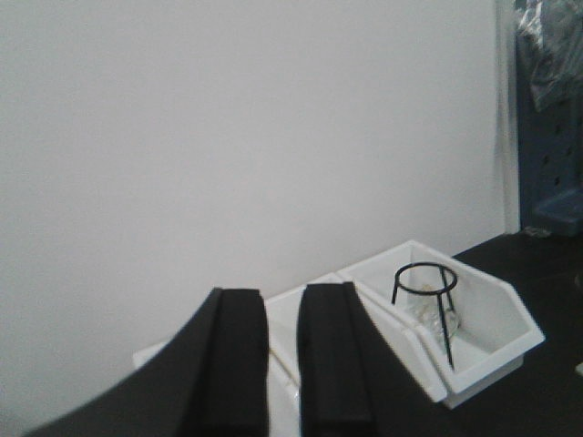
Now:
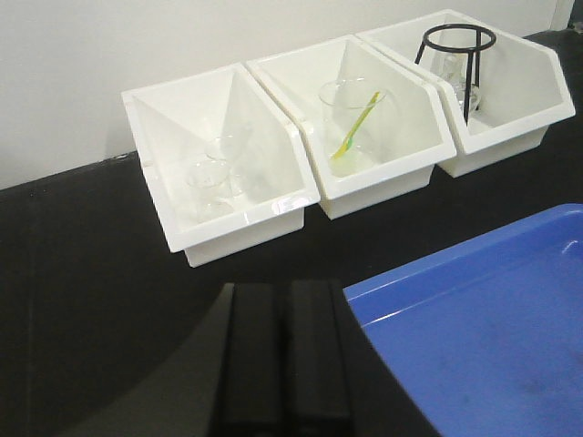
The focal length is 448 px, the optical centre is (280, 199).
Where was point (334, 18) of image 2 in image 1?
[317, 256]
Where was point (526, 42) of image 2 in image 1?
[484, 276]
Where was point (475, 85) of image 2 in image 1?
[451, 309]
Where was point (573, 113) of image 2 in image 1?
[542, 339]
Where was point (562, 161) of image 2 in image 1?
[545, 382]
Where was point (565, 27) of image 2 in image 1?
[518, 230]
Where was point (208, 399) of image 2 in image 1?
on the gripper
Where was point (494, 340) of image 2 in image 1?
out of view
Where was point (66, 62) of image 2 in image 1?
[83, 332]
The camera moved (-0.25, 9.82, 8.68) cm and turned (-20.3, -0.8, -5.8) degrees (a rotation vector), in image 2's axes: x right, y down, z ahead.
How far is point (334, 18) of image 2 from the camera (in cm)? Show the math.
Same point in image 1: (317, 256)
Lens distortion: small
Without the rotation = (317, 256) rotated by (20.3, 0.8, 5.8) degrees = (326, 99)
Shift in y = 99 - 18 = 81 px
Pixels from centre = 99 - 199 = -100 px
Depth = (focal length * move down - pixels from centre * move ahead) / shift = (448 * 9.82 - (-100) * 8.68) / 81 = (4399.36 - (-868)) / 81 = 5267.36 / 81 = 65.0 cm
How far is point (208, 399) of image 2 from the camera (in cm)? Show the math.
Same point in image 1: it moves with the camera, so can't triangulate
Depth by eye ≈ 6.8 cm
